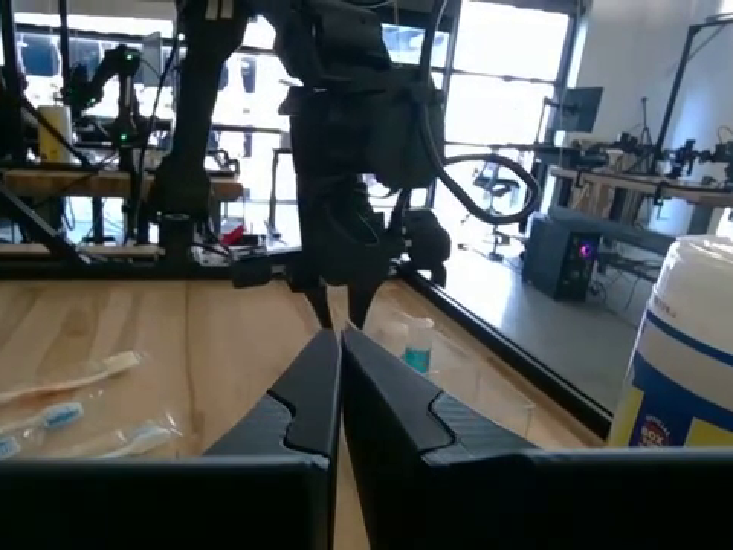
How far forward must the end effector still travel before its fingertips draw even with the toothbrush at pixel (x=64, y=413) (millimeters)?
234
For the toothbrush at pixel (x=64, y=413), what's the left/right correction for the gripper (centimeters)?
left: 20.2
